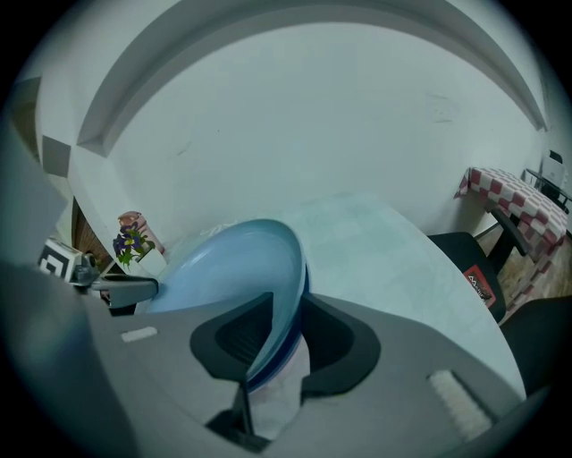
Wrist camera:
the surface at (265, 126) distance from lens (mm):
360
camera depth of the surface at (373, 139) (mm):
366
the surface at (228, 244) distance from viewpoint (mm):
197
